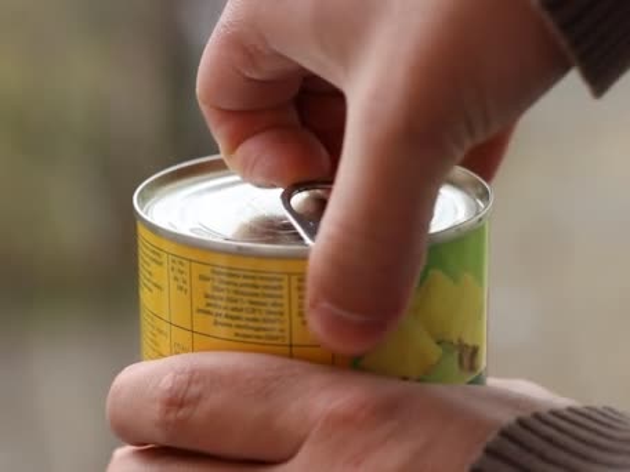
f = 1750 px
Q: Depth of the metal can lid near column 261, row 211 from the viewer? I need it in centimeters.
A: 42.5
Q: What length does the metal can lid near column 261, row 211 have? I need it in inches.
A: 3.4
